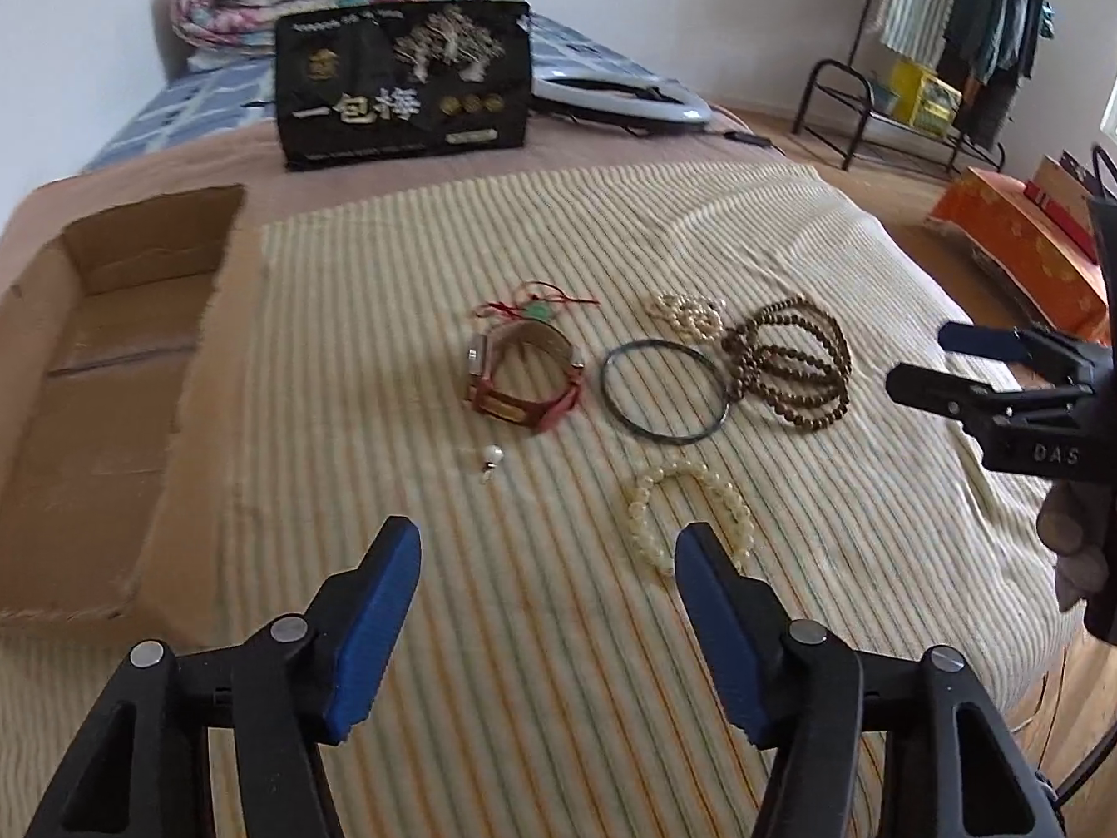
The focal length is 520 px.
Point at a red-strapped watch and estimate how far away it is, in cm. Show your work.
Pixel: (487, 349)
Opposite edges: (468, 352), (581, 390)
Span in the image = √((581 - 468)² + (390 - 352)²) = 119 px
True span ≈ 5.6 cm
Depth = focal length · true span / span in the image = 520 · 5.6 / 119 = 24.5 cm
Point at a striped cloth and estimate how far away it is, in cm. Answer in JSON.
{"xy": [547, 761], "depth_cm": 14.8}
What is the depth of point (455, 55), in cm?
38.4
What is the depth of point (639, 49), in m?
1.548
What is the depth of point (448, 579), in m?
0.190
